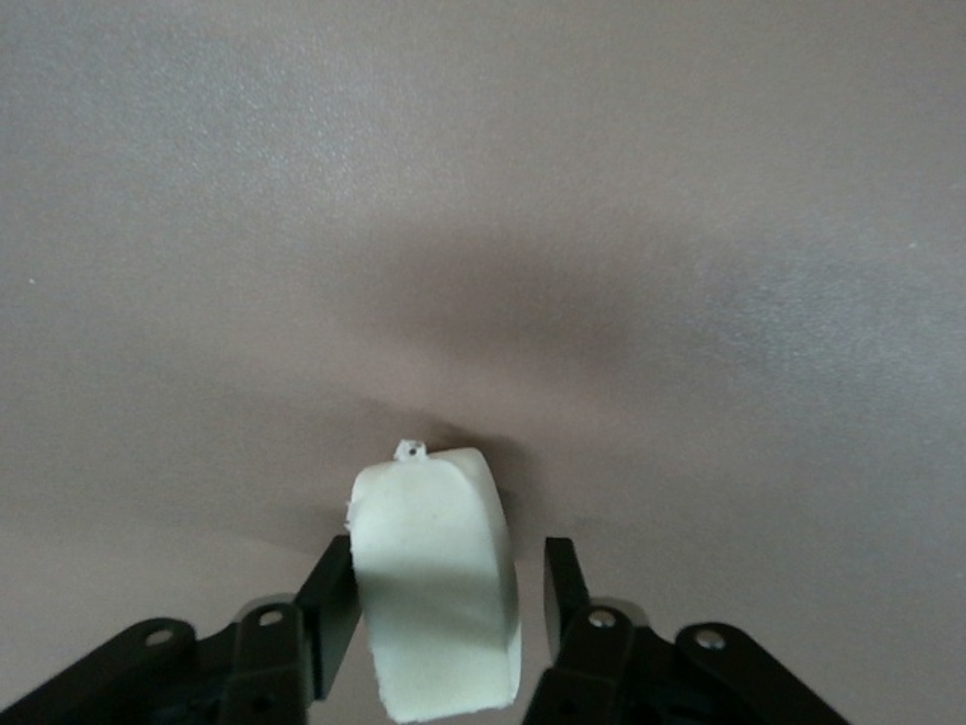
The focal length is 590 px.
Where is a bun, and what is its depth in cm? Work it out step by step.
Location: (435, 582)
Edge pixels: (359, 591), (512, 564)
Span in the image = √((512 − 359)² + (591 − 564)²) = 155 px
True span ≈ 3.6 cm
Distance = focal length × true span ÷ span in the image = 590 × 3.6 ÷ 155 = 13.7 cm
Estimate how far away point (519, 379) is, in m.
0.16
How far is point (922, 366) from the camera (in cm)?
15.8
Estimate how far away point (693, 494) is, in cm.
16.7
